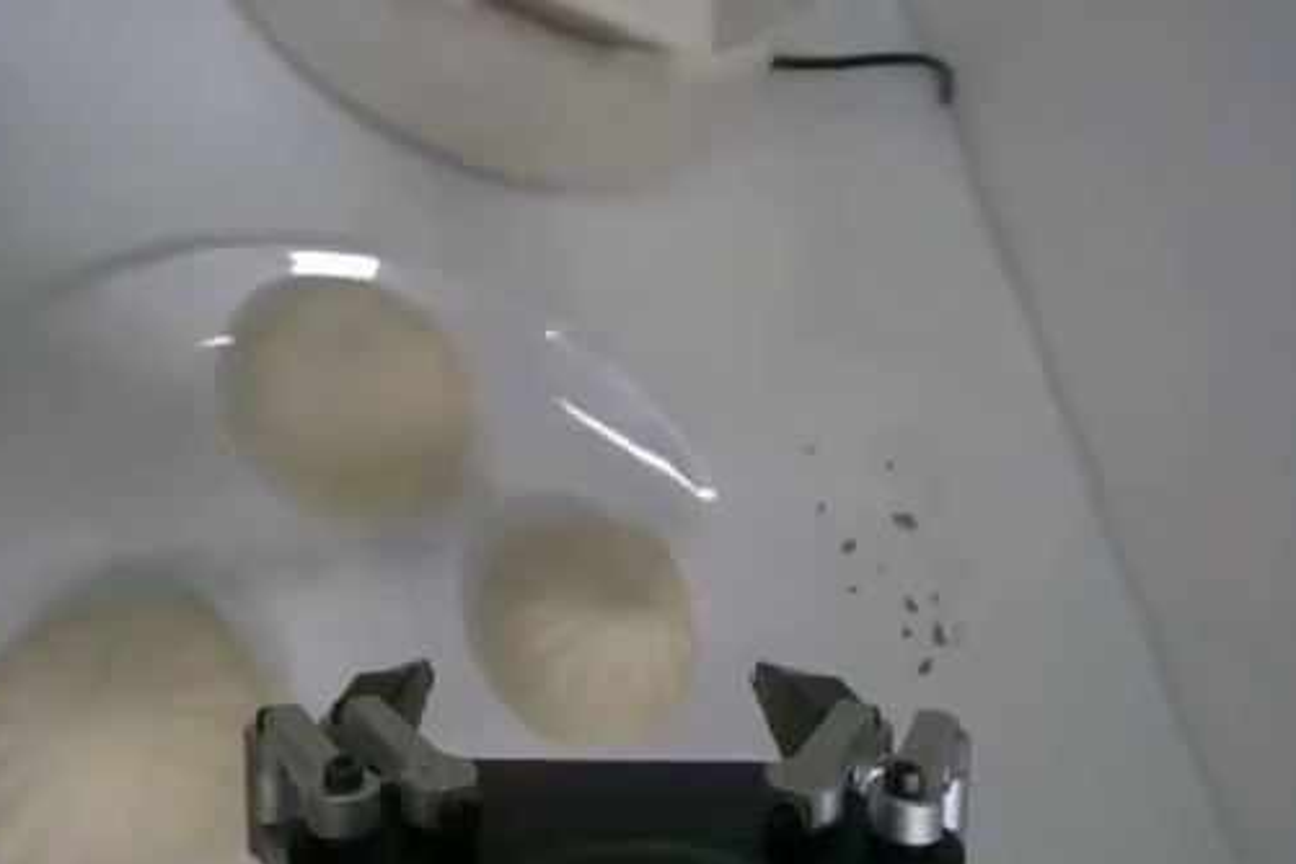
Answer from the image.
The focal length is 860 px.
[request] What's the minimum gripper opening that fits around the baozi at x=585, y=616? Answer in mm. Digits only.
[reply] 83
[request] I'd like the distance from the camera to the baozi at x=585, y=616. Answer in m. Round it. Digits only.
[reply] 0.30
